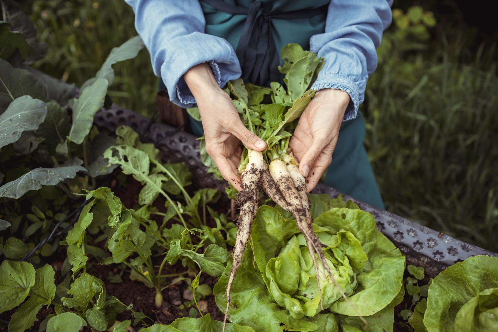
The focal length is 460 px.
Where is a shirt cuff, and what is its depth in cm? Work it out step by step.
Location: (197, 56)
Endpoints: (163, 80), (231, 47)
Size in pixels = sqrt((231 - 163)^2 + (80 - 47)^2) = 76 px
True size ≈ 10.7 cm
Distance = focal length * true size / size in pixels = 460 * 10.7 / 76 = 64.8 cm
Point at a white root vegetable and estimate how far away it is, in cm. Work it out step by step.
Location: (303, 218)
Endpoints: (277, 160), (366, 324)
Size in pixels = sqrt((366 - 277)^2 + (324 - 160)^2) = 187 px
True size ≈ 24.2 cm
Distance = focal length * true size / size in pixels = 460 * 24.2 / 187 = 59.5 cm
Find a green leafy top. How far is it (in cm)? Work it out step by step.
Location: (274, 103)
Endpoints: (218, 177), (312, 53)
Size in pixels = sqrt((312 - 218)^2 + (177 - 53)^2) = 156 px
True size ≈ 23.0 cm
Distance = focal length * true size / size in pixels = 460 * 23.0 / 156 = 67.8 cm
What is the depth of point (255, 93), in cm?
72.0
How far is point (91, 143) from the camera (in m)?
0.756
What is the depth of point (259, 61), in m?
0.715
